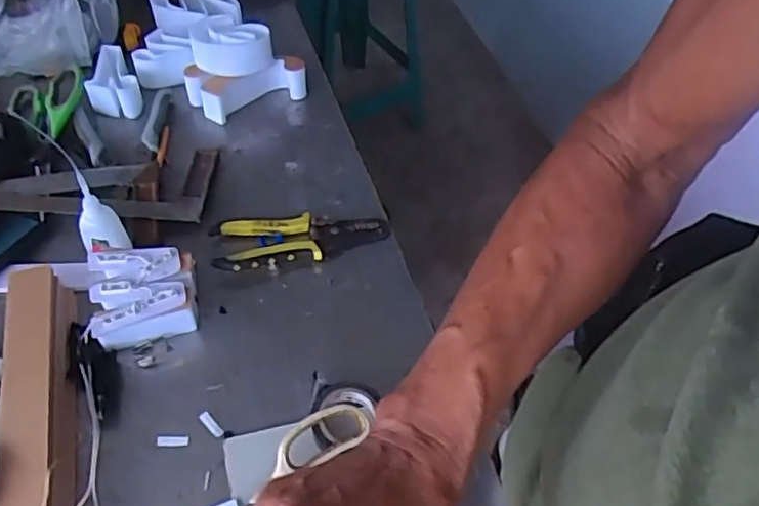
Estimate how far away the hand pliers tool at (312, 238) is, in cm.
64.6
